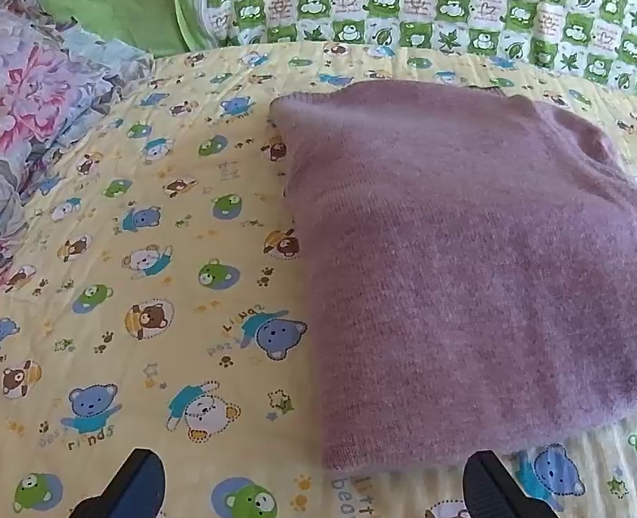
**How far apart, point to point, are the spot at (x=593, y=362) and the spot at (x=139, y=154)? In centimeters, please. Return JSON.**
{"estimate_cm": 38.7}

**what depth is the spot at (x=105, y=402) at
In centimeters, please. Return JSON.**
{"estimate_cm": 19.6}

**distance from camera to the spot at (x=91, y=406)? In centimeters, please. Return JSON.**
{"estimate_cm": 19.4}

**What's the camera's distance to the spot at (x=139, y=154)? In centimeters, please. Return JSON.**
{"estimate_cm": 37.6}

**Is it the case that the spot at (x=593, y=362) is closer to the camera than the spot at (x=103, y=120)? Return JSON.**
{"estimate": true}

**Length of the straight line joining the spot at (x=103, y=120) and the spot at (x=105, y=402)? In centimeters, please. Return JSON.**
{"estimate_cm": 34.9}

